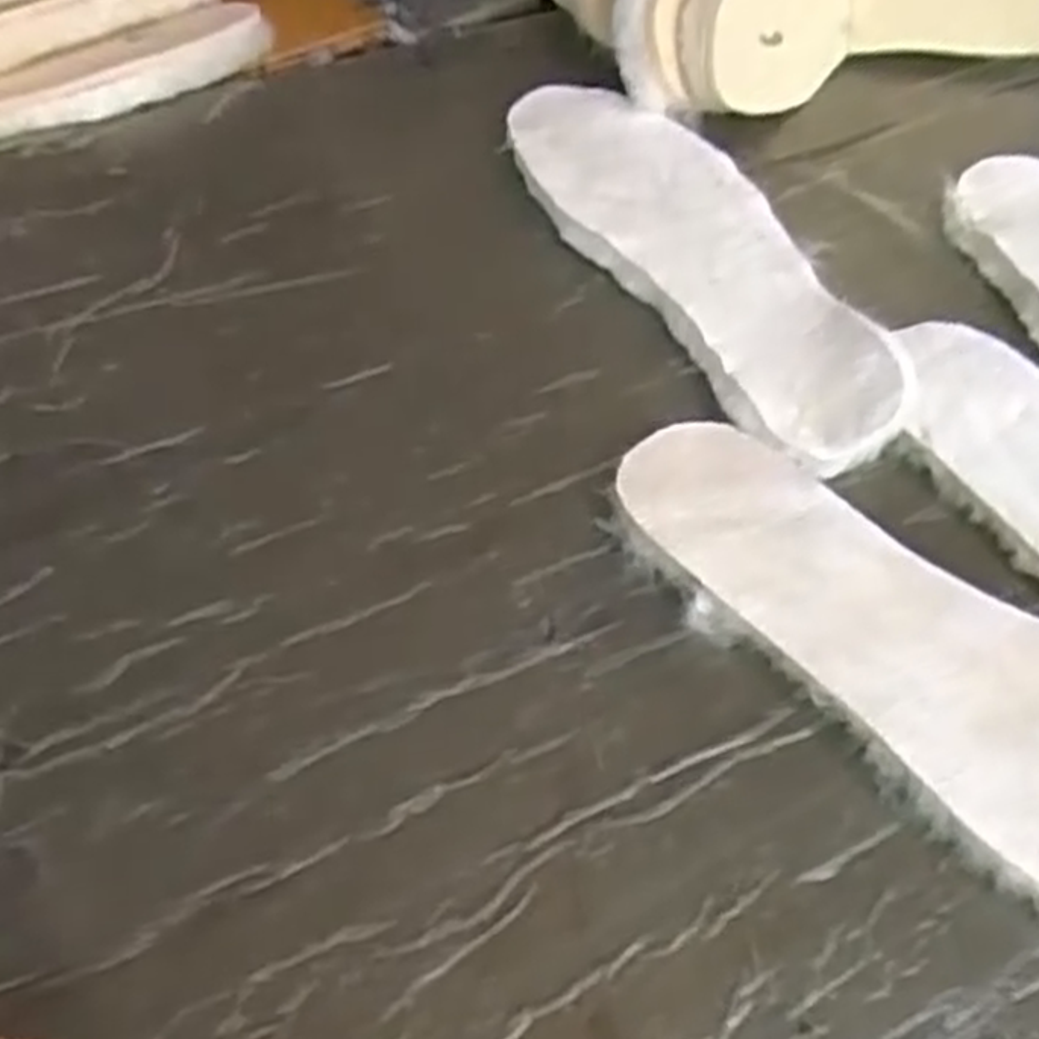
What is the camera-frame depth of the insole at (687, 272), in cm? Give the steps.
Edge pixels: (534, 90), (876, 456)
Actual size across the line of sight ≈ 22.6 cm
Apparent size = √((876 − 534)² + (456 − 90)²) = 501 px
Focal length ≈ 1200 px
Distance from the camera = focal length × actual size / apparent size = 1200 × 22.6 / 501 = 54.1 cm
